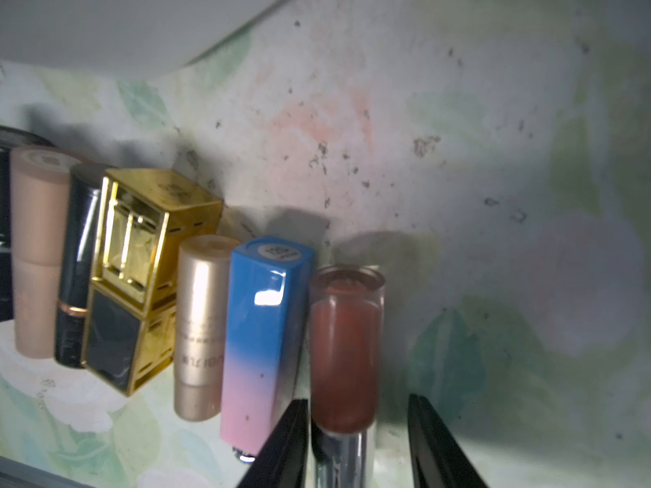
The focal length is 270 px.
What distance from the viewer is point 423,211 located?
0.079m

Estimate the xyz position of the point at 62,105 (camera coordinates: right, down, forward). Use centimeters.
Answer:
(-9.7, -4.8, 11.4)

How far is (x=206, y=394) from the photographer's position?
0.102 meters

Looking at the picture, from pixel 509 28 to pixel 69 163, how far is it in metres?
0.142

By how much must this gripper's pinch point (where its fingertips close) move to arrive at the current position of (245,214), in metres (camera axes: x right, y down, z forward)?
(-0.037, -0.063, 0.005)

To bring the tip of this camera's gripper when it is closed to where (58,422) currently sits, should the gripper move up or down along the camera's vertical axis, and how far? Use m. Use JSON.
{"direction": "down", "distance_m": 0.044}

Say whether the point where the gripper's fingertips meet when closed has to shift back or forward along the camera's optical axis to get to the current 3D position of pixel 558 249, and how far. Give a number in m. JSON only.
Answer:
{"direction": "back", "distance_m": 0.023}

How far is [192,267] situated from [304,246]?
34mm

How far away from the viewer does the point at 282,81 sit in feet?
0.276

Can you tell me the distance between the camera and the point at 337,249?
9.0 centimetres

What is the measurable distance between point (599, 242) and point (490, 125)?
41 millimetres

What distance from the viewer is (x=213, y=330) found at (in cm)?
9.3

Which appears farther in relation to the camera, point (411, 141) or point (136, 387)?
point (136, 387)

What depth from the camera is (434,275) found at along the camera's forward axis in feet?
0.271

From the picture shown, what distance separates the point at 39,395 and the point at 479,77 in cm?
25.8

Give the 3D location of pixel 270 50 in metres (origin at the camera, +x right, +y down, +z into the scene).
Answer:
(-0.015, -0.052, 0.083)

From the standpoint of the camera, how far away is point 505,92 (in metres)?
0.066

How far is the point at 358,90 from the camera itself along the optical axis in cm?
7.8

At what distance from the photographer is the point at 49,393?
0.551 ft

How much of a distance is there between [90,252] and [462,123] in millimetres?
122

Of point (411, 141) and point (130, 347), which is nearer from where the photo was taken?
point (411, 141)

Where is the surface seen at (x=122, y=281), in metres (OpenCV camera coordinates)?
(-0.065, 0.012, 0.096)

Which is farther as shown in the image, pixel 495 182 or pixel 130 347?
pixel 130 347

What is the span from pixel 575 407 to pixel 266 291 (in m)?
0.101

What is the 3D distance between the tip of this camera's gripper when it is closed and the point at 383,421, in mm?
19
